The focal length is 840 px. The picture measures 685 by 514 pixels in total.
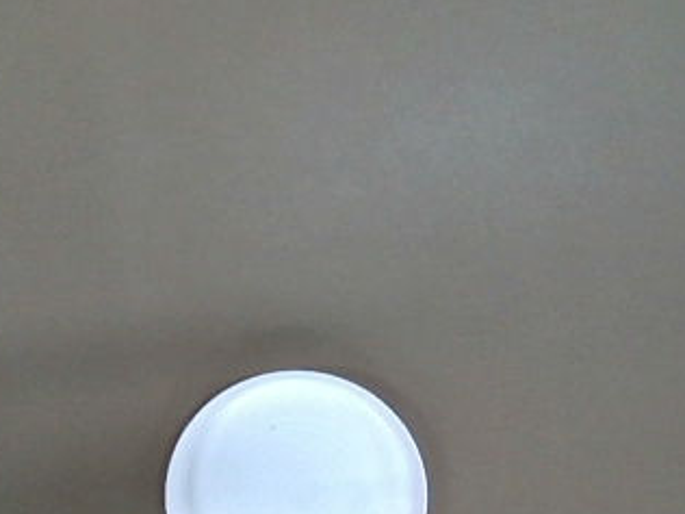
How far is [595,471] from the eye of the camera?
59.9cm

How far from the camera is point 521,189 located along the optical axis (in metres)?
0.589

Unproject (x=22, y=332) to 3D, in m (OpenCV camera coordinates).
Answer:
(-0.226, 0.054, 0.582)

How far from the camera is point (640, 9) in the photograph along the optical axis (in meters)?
0.587

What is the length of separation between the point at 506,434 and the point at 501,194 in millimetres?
171

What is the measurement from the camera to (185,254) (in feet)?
1.915

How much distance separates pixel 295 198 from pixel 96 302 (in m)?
0.157

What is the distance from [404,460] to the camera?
588 millimetres

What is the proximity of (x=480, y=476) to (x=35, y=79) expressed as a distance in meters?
0.415

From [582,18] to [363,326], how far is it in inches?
10.07

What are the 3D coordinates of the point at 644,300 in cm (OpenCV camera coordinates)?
(21.2, 3.1, 59.5)

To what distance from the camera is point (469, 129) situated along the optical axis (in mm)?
586

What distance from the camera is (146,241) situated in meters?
0.583

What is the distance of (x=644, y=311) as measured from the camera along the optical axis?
23.45 inches
